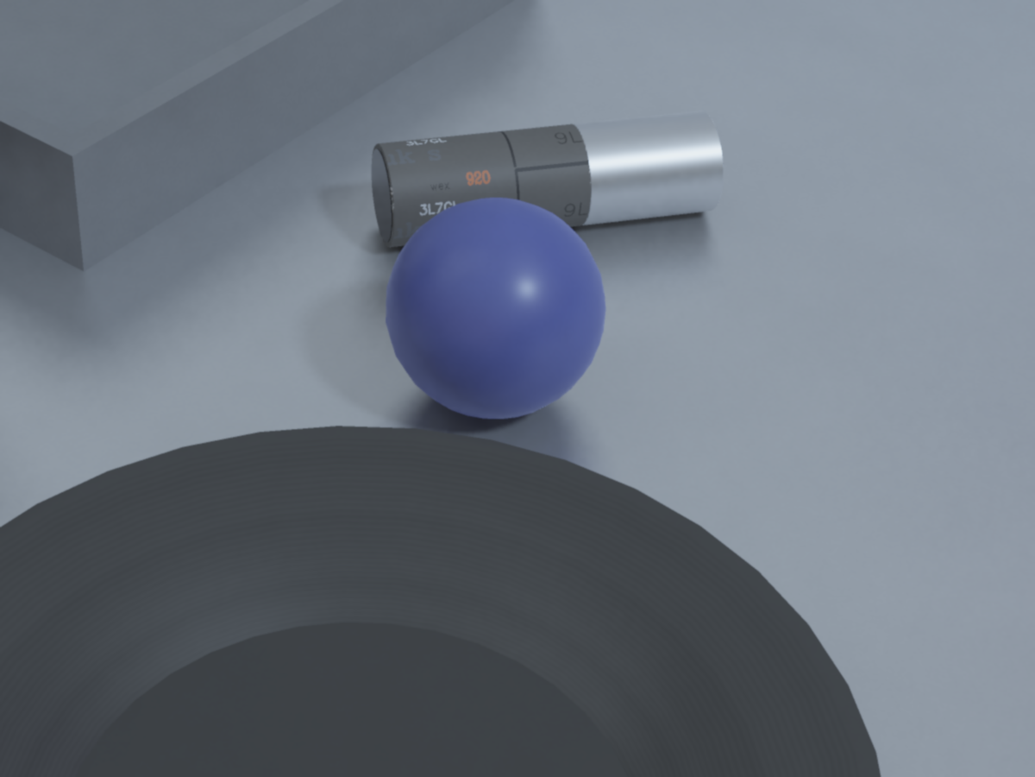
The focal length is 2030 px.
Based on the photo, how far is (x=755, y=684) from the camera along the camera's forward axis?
1.007 feet

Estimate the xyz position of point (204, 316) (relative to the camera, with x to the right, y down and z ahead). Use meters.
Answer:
(-0.061, -0.014, 0.393)

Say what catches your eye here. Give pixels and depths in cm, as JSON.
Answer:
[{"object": "ball", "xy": [495, 308], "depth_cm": 34.6}]

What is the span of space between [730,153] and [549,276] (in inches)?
4.42

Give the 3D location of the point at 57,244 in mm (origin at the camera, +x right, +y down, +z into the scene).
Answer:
(-91, -29, 402)

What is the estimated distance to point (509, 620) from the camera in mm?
325

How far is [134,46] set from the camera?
0.464 meters

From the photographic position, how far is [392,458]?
33.9cm

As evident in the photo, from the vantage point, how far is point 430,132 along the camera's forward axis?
448 mm

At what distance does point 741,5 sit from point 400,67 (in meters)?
0.092

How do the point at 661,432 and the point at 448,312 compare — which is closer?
the point at 448,312

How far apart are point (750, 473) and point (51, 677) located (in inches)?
5.13

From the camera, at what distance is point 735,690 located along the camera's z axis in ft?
1.008

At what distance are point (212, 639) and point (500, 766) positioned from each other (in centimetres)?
5.1

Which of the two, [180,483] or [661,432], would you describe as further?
[661,432]

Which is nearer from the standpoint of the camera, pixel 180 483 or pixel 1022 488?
pixel 180 483

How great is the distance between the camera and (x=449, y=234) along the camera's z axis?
35.3cm

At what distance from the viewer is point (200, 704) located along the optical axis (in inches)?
12.24
